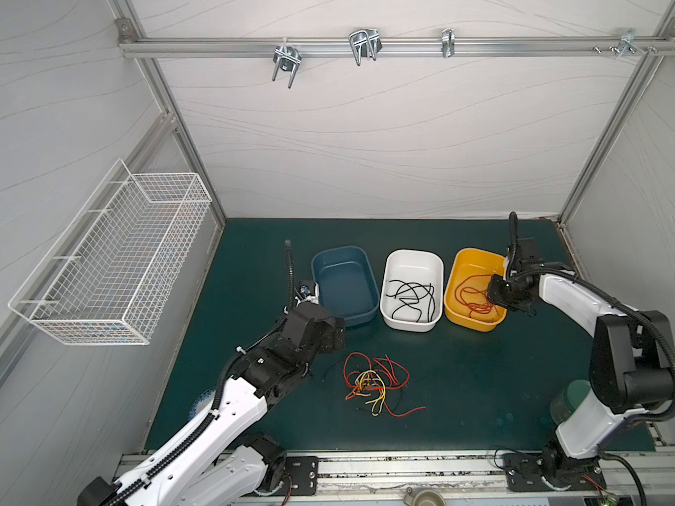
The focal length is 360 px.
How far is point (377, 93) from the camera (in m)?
0.919
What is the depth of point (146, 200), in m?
0.815
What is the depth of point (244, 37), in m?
0.819
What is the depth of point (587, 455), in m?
0.629
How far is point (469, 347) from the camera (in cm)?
96.8
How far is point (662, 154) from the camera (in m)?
0.857
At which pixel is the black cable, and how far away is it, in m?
(410, 294), 1.042 m
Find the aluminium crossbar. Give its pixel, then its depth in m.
(383, 45), 0.795 m
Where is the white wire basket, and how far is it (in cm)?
(114, 272), 69.7 cm
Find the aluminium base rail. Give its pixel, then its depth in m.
(530, 473), 0.746 m
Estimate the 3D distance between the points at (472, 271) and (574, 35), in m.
0.639
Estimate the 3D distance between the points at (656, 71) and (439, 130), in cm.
52.8
